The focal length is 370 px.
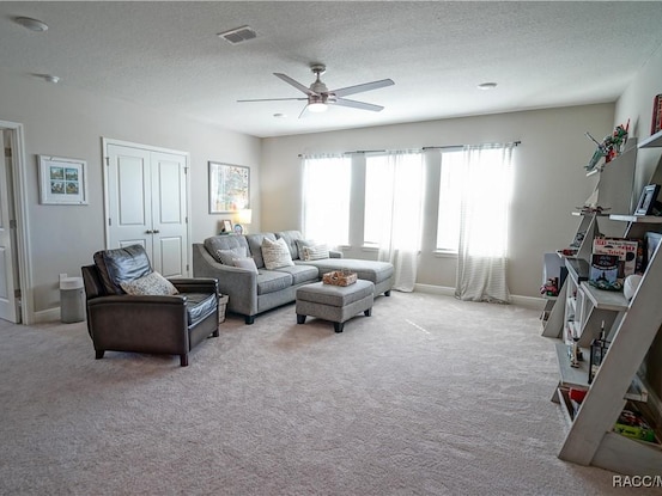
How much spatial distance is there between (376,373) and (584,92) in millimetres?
3892

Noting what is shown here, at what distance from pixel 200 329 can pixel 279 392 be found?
109 centimetres

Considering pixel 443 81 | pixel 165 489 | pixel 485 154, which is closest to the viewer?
pixel 165 489

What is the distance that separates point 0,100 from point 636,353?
18.2 feet

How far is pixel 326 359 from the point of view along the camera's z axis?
326cm

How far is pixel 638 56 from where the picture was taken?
3251mm

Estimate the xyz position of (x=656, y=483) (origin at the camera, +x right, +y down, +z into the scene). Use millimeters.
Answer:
(1595, 1157, 1893)

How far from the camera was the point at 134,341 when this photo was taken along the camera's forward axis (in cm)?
306

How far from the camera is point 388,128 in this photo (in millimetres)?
6020

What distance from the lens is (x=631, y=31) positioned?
2.81 m

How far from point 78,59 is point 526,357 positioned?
487 cm

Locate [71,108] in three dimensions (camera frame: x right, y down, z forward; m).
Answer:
(-3.03, -1.63, 4.21)

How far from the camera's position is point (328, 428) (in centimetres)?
225

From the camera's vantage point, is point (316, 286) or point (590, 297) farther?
point (316, 286)

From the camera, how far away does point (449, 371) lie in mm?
3113

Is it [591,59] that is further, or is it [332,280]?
[332,280]

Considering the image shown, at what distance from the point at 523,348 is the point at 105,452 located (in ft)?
11.5

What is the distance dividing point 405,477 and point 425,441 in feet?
1.12

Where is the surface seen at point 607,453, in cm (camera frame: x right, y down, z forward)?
(143, 107, 199)

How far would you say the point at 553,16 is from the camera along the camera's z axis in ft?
8.44

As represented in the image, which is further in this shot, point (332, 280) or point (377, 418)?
point (332, 280)

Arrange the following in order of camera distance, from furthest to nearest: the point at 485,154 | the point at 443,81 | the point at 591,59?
the point at 485,154 → the point at 443,81 → the point at 591,59

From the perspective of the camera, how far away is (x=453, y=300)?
17.9ft
